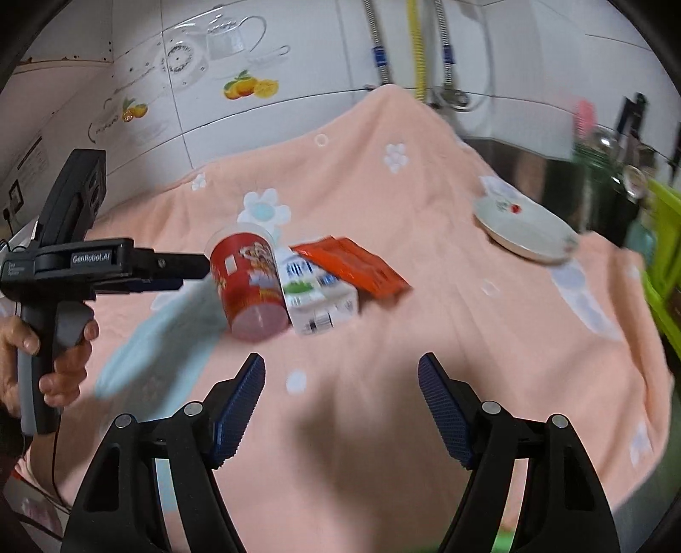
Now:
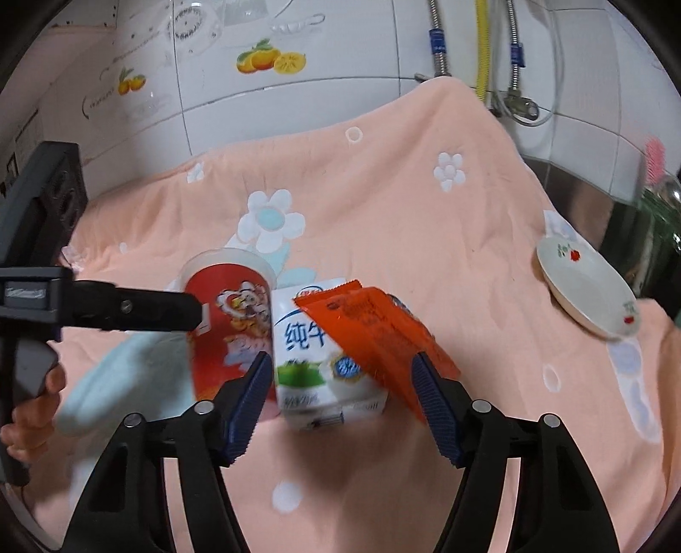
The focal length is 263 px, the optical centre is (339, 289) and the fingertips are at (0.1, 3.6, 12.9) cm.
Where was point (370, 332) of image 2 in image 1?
[342, 258]
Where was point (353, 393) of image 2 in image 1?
[335, 292]
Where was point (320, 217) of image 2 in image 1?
[302, 205]
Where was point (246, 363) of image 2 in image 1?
[263, 284]
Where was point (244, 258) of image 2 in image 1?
[252, 228]
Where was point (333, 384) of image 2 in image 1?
[321, 289]
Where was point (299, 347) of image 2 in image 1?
[296, 274]
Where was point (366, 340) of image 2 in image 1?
[340, 262]
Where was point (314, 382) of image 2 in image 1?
[308, 289]
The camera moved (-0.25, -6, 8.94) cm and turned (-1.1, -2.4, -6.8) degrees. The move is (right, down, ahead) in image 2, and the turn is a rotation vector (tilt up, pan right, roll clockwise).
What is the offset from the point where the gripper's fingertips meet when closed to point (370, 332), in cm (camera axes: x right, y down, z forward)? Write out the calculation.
Match in image 1: (342, 258)
Lens distortion: small
With the camera's turn undone = (342, 258) rotated by (1.1, 2.4, 6.8) degrees = (357, 254)
Shift in y = 254 - 332 = -78 px
Pixels from centre = 254 - 289 = -35 px
Depth = (focal length * move down - pixels from centre * move ahead) / shift = (263 * (-6) - (-35) * 8.94) / (-78) = (-1578 - (-312.9)) / (-78) = -1265.1 / (-78) = 16.2 cm
Right of the camera = (x - centre x) * depth / focal length = (370 - 339) * 16.2 / 263 = 1.9 cm
Down from the camera = (y - centre y) * depth / focal length = (332 - 289) * 16.2 / 263 = 2.6 cm
From the fingertips = (right, down, depth) - fingertips = (1.9, 2.6, 16.2) - (0.1, 3.6, 12.9) = (1.8, -1.0, 3.3) cm
Would the fingertips close on that exact spot? no
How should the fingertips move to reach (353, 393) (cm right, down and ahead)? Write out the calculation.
Match in image 1: (335, 292)
Lens distortion: small
With the camera's turn undone = (335, 292) rotated by (1.1, 2.4, 6.8) degrees = (346, 287)
Shift in y = 287 - 393 = -106 px
Pixels from centre = 287 - 289 = -2 px
Depth = (focal length * move down - pixels from centre * move ahead) / shift = (263 * (-6) - (-2) * 8.94) / (-106) = (-1578 - (-17.88)) / (-106) = -1560.12 / (-106) = 14.7 cm
Right of the camera: about 0.9 cm
Down from the camera: about 6.1 cm
From the fingertips = (right, down, depth) - fingertips = (0.9, 6.1, 14.7) - (0.1, 3.6, 12.9) = (0.8, 2.5, 1.8) cm
Would the fingertips close on that exact spot? no
